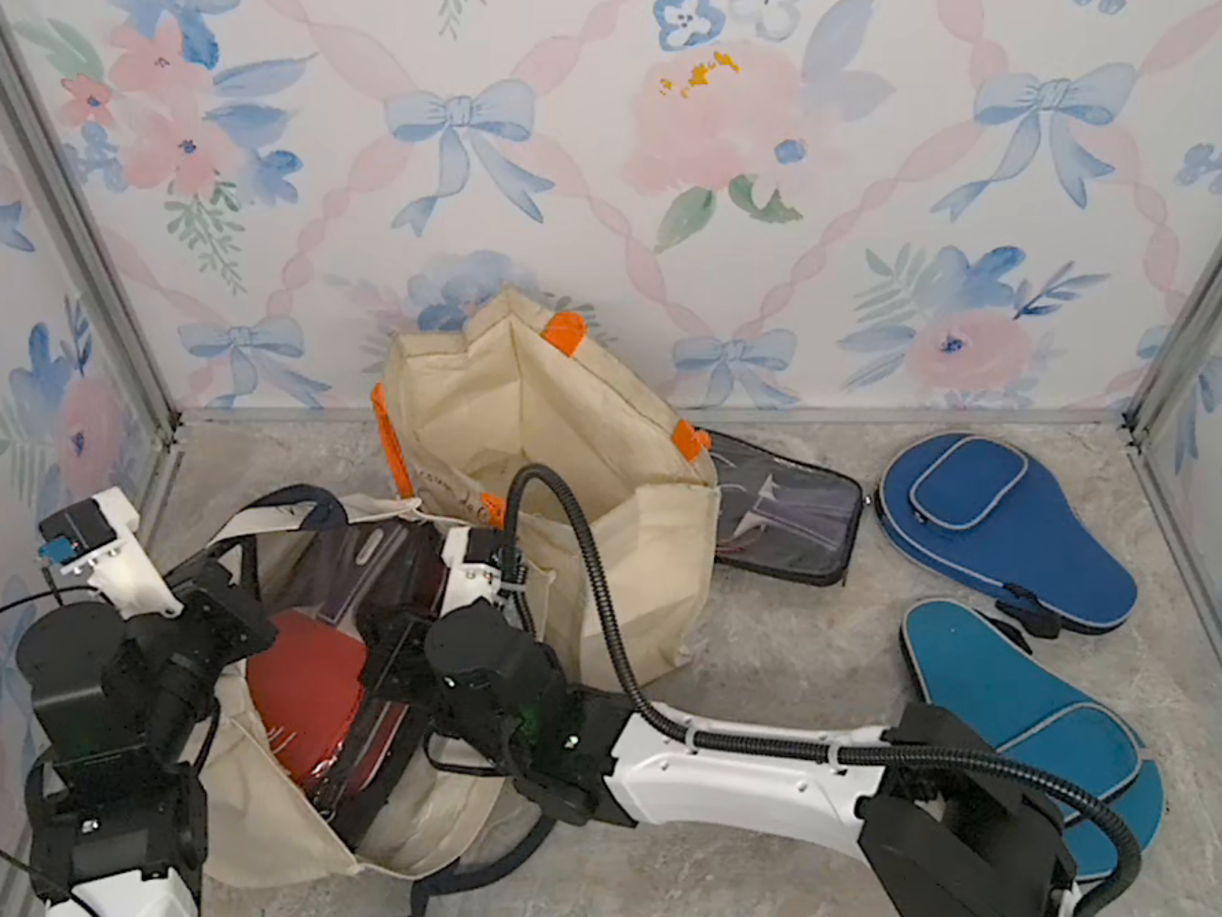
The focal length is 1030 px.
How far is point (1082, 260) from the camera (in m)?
1.100
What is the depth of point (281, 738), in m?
0.747
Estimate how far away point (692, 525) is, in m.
0.869
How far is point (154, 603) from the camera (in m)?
0.651
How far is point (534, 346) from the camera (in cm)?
99.6
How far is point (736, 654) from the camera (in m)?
1.027
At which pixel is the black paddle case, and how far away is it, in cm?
(775, 515), 110.6 cm
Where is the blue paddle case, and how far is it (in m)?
(984, 510), 1.083 m
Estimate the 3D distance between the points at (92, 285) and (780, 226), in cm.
72.2
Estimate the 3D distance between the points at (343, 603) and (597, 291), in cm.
47.9
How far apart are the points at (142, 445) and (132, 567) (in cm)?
67.1
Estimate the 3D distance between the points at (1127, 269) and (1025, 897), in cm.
82.7
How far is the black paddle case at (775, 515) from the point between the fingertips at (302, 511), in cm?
54.4
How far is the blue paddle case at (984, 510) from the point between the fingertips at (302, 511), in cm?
70.9
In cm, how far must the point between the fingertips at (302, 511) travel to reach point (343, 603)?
12.9
